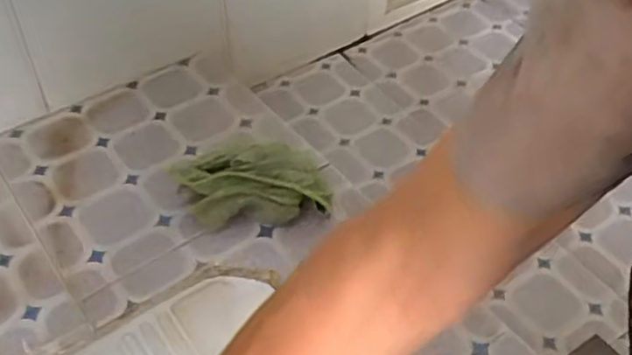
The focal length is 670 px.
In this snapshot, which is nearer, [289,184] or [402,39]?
[289,184]

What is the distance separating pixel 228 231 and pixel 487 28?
66.9cm

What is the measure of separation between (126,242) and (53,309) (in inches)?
3.77

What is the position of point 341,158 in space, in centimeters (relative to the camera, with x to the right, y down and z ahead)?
(3.5, -2.6, 90.7)

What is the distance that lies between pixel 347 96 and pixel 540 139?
0.769 meters

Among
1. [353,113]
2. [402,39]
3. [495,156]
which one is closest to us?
[495,156]

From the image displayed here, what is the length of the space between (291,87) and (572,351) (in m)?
0.540

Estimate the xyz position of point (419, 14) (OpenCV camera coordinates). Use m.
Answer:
(0.177, -0.278, 1.138)

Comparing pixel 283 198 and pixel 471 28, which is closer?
pixel 283 198

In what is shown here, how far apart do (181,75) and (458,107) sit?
0.403m

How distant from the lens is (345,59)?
1.057 metres

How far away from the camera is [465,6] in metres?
1.183

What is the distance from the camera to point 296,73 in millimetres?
1047

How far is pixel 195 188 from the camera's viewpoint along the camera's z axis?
0.675 metres

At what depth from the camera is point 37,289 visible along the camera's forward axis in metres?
0.644

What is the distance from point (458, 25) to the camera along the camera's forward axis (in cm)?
114.5

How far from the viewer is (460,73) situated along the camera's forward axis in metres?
1.036

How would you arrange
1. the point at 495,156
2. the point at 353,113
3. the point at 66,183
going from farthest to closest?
the point at 353,113
the point at 66,183
the point at 495,156

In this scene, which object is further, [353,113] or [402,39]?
[402,39]

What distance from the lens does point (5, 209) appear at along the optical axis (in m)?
0.713

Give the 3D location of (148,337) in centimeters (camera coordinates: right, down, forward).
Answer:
(-15.1, 14.5, 60.3)

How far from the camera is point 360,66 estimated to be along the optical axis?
3.450 feet

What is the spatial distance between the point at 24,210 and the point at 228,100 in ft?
0.914
